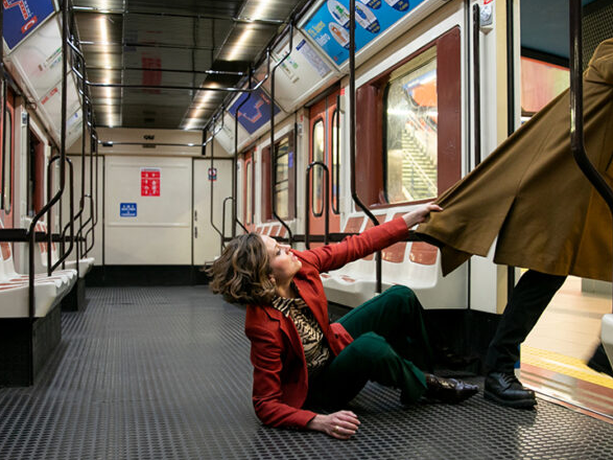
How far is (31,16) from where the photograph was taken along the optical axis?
4.67 metres

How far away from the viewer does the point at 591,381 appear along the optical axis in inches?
117

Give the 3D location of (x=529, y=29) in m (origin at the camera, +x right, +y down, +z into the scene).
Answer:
(2.31, -2.07, 6.32)

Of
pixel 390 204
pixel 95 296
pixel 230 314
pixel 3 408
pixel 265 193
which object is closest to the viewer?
pixel 3 408

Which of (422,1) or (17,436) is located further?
(422,1)

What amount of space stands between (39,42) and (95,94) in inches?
145

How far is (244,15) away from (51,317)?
313 centimetres

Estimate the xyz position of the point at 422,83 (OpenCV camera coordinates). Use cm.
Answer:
(87, -110, 458)

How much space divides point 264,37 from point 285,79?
552 millimetres

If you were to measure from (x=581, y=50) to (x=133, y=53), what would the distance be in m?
5.98

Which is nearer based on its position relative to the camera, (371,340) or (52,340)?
(371,340)

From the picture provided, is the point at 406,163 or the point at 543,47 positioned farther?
the point at 543,47

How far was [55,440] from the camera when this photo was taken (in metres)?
2.07

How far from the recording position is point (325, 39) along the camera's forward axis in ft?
17.2

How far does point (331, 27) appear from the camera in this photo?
4.99 m

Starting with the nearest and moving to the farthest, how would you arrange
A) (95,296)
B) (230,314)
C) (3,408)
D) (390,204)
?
(3,408) → (390,204) → (230,314) → (95,296)

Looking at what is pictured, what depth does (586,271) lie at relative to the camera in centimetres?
220

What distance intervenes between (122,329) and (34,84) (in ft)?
8.86

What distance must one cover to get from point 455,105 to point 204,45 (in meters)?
3.65

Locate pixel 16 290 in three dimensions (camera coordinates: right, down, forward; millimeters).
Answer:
(-1323, 273, 2818)

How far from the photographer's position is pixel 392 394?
2.69 m

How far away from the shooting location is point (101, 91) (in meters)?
8.69

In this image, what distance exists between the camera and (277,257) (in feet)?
7.44
